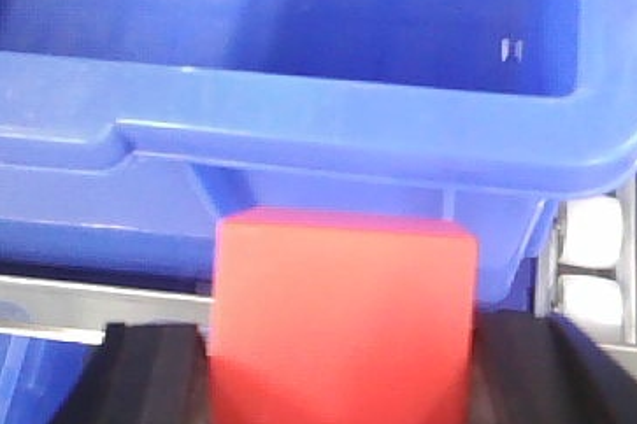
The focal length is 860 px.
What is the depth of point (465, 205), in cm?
24.1
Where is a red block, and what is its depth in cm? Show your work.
Position in the image: (341, 347)
Opposite edges: (207, 342), (470, 361)
Span in pixels = √((470 − 207)² + (361 − 342)²) = 264 px
Actual span ≈ 3.3 cm
Depth = focal length × actual span ÷ span in pixels = 860 × 3.3 ÷ 264 = 10.8 cm
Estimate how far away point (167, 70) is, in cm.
19.9
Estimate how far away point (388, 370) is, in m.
0.11
